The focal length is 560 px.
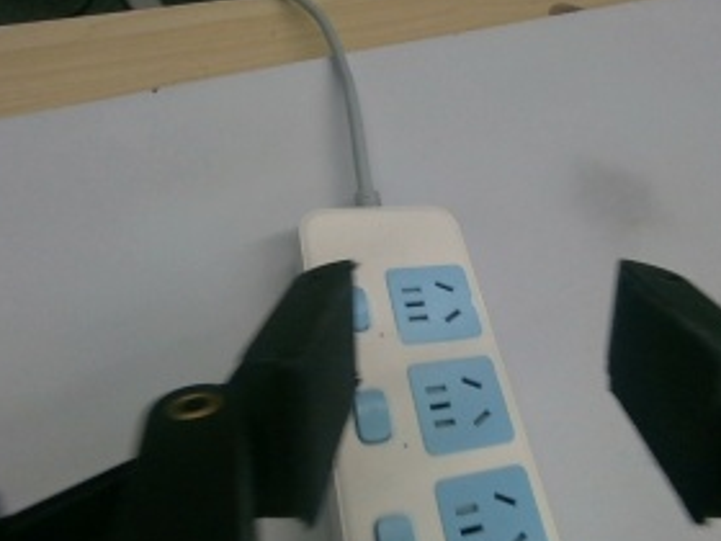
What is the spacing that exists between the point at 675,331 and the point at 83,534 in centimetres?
7.8

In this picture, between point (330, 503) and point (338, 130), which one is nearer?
point (330, 503)

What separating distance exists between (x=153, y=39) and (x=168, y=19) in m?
0.024

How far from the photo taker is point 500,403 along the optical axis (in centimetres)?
20.2

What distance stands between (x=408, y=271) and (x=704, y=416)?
163 mm

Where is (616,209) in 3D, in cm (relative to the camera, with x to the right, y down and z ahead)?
(14.9, -3.5, 30.9)

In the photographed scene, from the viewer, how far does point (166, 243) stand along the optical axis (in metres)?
0.255

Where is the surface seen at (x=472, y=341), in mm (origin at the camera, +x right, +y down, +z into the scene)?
(44, 28, 214)

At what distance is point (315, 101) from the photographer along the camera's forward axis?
31.8 centimetres

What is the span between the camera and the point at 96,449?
206mm

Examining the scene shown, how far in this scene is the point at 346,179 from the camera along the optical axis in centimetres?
29.0

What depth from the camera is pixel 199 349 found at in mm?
231

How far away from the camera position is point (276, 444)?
0.074 metres

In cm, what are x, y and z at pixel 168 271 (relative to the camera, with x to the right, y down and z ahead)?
(-7.9, 0.1, 24.8)

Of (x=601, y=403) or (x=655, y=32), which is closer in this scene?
(x=601, y=403)

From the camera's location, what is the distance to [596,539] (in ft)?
0.690

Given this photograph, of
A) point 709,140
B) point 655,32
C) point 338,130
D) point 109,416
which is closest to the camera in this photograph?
point 109,416

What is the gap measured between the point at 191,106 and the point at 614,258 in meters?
0.237

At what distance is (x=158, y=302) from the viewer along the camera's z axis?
0.239 m

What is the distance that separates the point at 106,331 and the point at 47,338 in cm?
2.0

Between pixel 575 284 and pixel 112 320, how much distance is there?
0.211m

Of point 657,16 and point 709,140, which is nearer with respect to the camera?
point 709,140

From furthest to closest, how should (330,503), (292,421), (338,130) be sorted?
(338,130)
(330,503)
(292,421)
